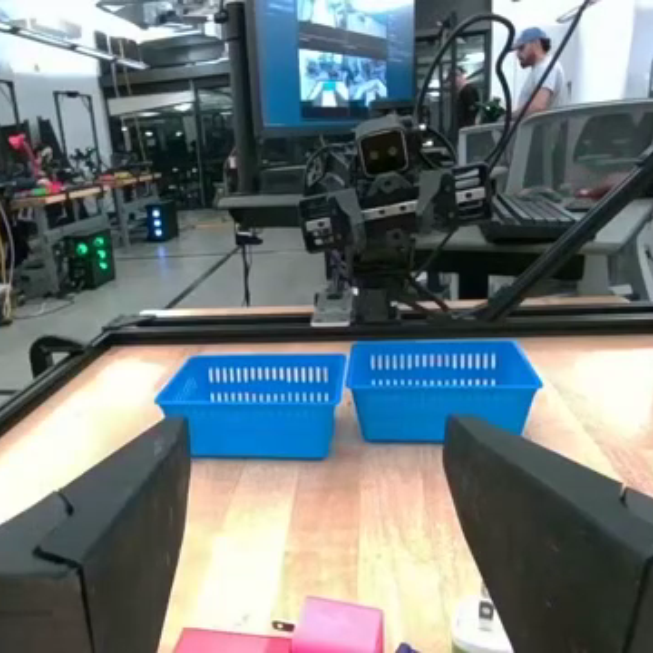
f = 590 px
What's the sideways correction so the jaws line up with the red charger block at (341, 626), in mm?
Right 29 mm.
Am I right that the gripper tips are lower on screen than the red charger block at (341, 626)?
No.
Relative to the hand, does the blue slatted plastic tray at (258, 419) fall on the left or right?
Left.
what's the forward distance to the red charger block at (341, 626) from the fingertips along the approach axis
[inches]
4.7 in.
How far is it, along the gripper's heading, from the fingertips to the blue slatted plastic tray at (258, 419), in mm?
319 mm.
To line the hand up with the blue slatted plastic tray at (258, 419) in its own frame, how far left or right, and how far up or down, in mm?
Left 13 mm; down 169 mm.
